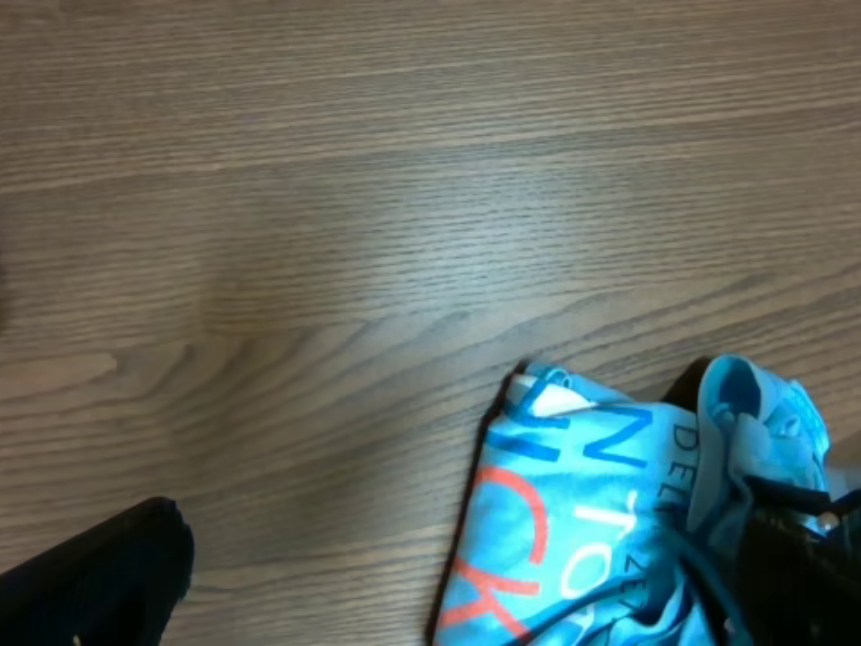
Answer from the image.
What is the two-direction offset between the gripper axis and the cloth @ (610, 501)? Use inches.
right 3.0 inches / down 5.4 inches
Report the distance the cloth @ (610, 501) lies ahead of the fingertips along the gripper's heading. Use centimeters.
15.3 centimeters
